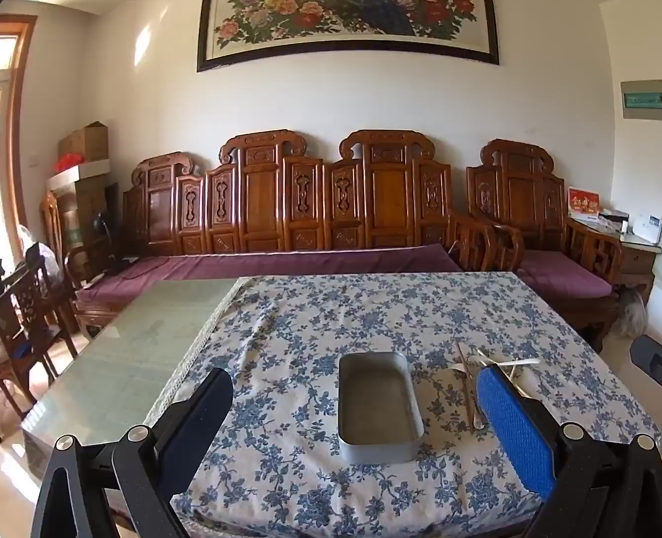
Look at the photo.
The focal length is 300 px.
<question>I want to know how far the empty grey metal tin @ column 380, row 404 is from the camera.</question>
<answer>485mm</answer>
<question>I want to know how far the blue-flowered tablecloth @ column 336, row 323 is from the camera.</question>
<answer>748mm</answer>
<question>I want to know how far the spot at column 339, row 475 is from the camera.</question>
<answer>358mm</answer>
